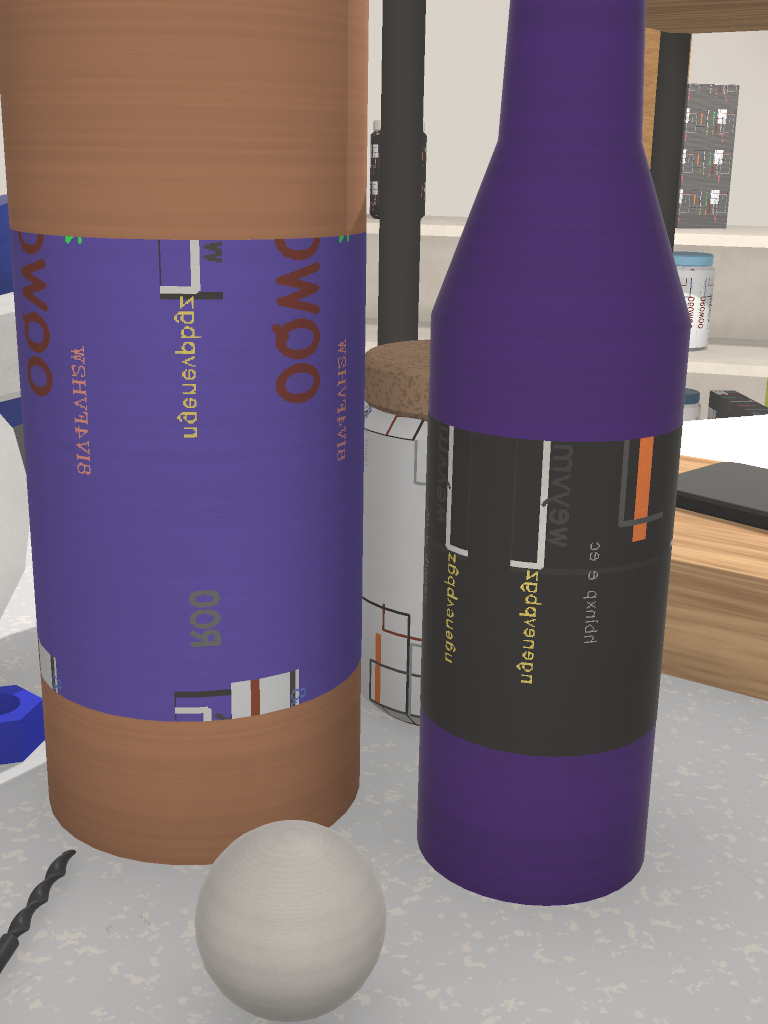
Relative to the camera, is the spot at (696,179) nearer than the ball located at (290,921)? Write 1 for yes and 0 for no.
0
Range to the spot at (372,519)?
37 centimeters
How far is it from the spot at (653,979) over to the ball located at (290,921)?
9 centimeters
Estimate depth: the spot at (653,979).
27 centimeters
